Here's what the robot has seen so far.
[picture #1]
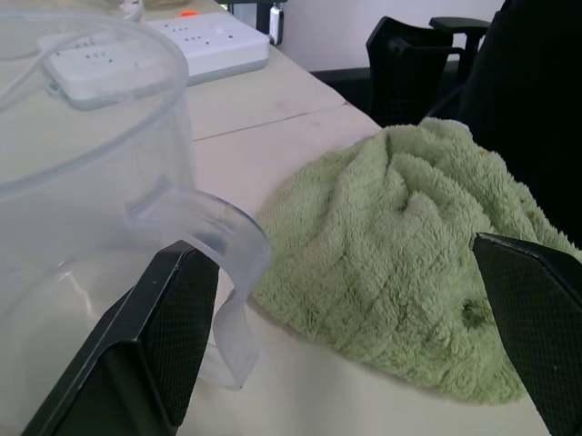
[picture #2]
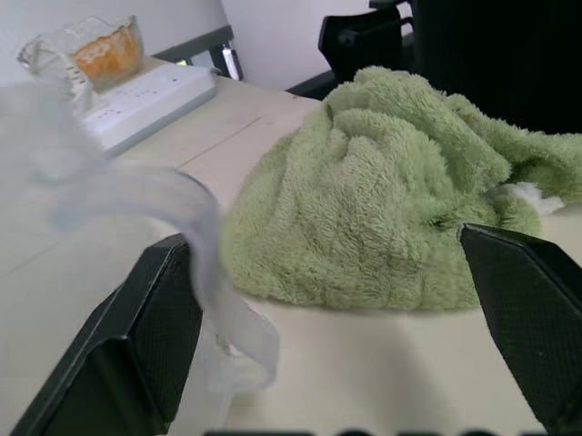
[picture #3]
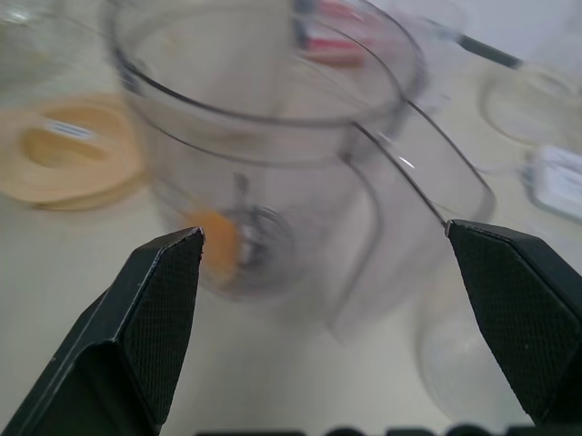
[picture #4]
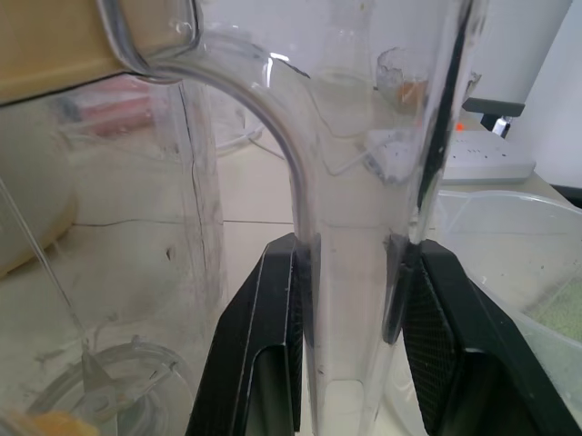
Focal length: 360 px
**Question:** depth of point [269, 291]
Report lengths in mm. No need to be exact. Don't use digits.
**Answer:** Sixty-eight millimetres.

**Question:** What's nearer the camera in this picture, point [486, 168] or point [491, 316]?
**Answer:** Point [491, 316].

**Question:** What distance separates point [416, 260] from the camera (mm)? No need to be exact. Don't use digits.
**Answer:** Seventy-three millimetres.

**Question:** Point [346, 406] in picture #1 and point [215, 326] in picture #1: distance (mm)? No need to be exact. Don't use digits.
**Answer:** Sixty-six millimetres.

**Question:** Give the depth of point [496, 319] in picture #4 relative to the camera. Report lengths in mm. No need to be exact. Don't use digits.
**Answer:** Sixty-two millimetres.

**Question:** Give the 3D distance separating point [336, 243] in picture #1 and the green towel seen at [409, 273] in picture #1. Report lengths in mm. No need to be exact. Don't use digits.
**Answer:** Thirty-three millimetres.

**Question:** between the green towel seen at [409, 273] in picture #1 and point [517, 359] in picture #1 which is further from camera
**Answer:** The green towel seen at [409, 273] in picture #1.

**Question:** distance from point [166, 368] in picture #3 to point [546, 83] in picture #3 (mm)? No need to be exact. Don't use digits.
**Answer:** Five hundred twenty-eight millimetres.

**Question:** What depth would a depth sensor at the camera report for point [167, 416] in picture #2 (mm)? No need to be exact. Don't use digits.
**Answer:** Sixty-seven millimetres.

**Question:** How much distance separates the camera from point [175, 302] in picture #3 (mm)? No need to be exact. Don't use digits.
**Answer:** Seventy-eight millimetres.

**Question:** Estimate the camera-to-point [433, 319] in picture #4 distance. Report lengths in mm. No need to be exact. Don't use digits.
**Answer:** Sixty-six millimetres.

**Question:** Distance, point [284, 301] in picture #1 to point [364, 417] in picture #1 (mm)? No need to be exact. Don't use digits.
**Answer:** Fifty-four millimetres.

